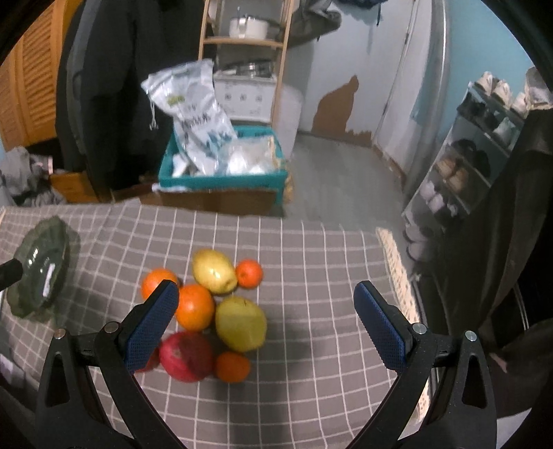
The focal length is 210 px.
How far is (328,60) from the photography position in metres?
1.13

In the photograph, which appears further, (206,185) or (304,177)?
(304,177)

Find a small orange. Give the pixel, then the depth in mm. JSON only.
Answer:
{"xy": [232, 367], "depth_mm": 214}

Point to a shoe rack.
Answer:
(463,165)

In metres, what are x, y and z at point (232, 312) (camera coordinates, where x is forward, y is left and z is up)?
(0.248, 0.043, -0.111)

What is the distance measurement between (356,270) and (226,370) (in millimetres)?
276

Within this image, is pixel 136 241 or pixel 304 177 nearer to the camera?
pixel 136 241

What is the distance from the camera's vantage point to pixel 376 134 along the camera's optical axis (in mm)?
1567

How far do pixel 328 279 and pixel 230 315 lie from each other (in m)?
0.19

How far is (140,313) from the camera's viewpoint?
71 mm

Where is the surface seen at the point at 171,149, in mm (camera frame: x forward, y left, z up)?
(593, 302, 234)

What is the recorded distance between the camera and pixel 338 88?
1.29m

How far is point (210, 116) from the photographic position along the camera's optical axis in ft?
1.92

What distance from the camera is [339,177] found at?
124.3 centimetres

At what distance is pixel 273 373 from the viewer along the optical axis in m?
0.24

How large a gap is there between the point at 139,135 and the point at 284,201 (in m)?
0.53

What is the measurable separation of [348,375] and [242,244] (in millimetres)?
283

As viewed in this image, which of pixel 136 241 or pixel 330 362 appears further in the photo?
pixel 136 241

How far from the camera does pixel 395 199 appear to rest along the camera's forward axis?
1188 mm
